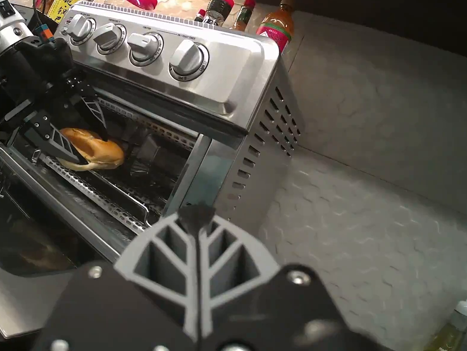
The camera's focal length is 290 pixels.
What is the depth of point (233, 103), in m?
0.301
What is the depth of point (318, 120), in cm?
63.1
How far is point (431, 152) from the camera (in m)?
0.523
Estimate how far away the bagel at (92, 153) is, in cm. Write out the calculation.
Real size ≈ 5.2 cm
Edge pixels: (92, 132), (92, 169)
Size in the image = 169 - 132 = 37 px
Depth = focal length × real size / size in the image = 290 × 5.2 / 37 = 40.8 cm
